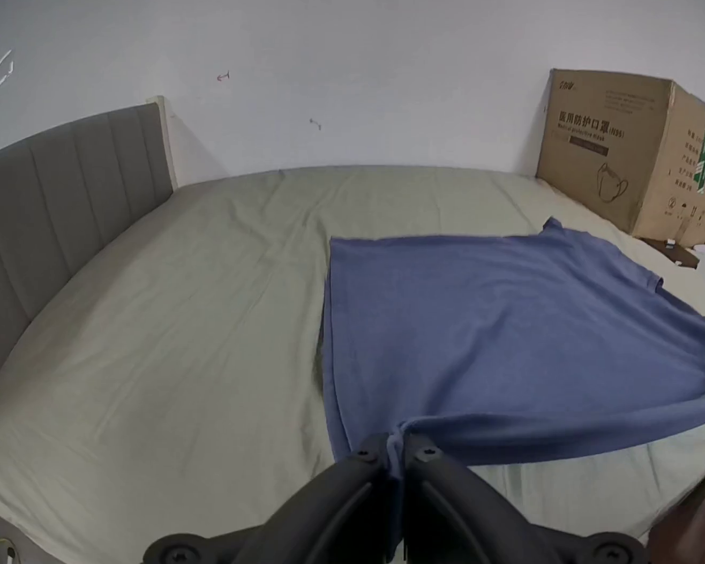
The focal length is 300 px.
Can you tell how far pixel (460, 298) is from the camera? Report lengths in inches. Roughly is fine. approx. 15 in
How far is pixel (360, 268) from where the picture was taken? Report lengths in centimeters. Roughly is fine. approx. 45 cm
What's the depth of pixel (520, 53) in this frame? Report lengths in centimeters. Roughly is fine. approx. 86 cm
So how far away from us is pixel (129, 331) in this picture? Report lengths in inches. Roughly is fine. approx. 14 in
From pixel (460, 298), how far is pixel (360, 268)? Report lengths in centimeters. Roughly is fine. approx. 15 cm
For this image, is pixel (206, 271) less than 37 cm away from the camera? nope
